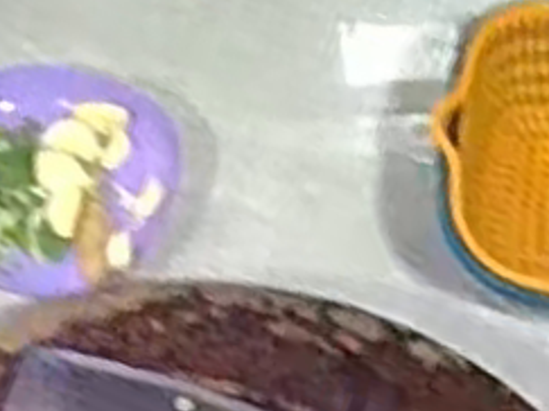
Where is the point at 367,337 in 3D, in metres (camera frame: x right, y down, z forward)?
(0.043, 0.061, 0.706)

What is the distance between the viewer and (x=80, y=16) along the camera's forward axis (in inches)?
34.12

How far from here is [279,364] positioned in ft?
2.28

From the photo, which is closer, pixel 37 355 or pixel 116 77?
pixel 37 355

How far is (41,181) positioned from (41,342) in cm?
12.0

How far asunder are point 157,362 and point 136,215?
11.2cm

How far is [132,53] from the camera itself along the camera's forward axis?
33.38 inches

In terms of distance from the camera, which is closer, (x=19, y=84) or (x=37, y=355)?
(x=37, y=355)

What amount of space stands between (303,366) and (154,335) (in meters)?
0.07

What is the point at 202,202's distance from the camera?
79.4cm

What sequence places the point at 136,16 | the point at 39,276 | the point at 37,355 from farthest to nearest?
the point at 136,16, the point at 39,276, the point at 37,355

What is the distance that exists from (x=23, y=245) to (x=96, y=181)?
0.160 feet

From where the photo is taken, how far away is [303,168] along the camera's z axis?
31.99 inches

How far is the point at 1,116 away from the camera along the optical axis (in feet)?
2.68

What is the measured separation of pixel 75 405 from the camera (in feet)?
2.24

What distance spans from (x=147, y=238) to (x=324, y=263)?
0.296 feet

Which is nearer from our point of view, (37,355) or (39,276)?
(37,355)

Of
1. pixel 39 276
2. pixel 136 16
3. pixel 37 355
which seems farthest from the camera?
pixel 136 16

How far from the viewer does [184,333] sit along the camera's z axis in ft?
2.32

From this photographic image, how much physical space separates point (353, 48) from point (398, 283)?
0.501 ft

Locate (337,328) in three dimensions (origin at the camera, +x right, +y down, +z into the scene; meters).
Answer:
(0.030, 0.057, 0.709)

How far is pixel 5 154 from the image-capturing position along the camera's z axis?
0.81m

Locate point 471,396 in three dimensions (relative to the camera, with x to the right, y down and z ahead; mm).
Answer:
(89, 86, 686)
